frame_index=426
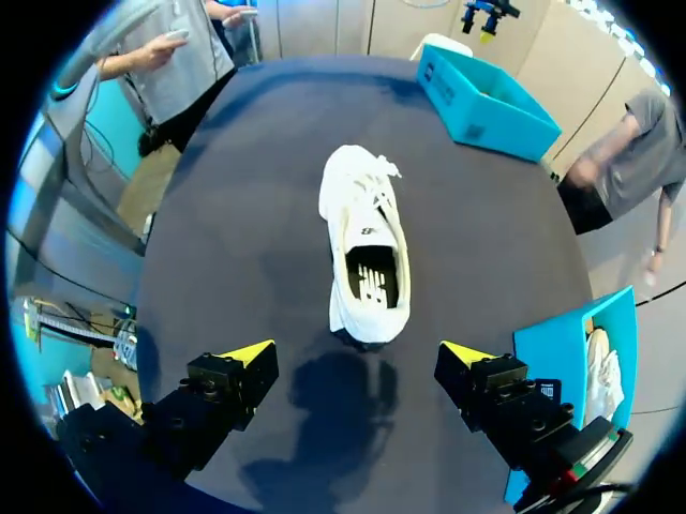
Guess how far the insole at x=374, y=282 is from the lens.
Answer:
265mm
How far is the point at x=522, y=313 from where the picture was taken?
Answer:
300mm
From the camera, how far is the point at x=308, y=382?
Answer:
252mm
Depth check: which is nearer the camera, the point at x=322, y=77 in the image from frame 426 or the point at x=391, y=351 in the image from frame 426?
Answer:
the point at x=391, y=351 in the image from frame 426
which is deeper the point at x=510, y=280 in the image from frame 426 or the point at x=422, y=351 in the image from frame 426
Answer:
the point at x=510, y=280 in the image from frame 426
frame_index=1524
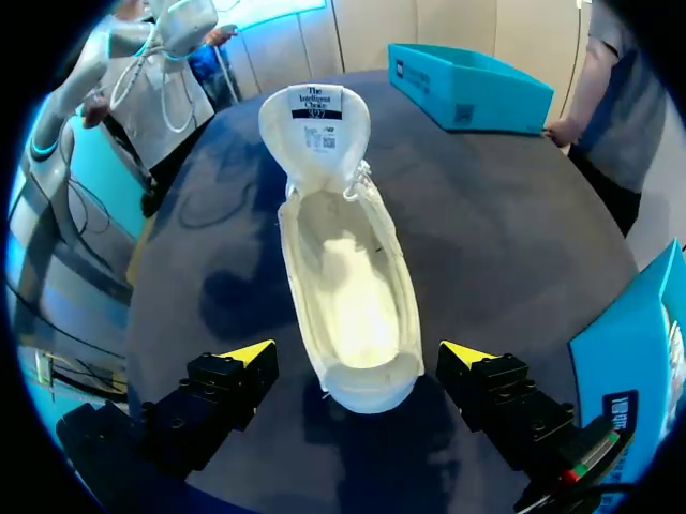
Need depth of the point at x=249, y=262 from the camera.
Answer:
259mm
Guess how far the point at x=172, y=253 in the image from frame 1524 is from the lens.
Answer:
287mm
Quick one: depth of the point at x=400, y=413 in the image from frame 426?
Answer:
244mm
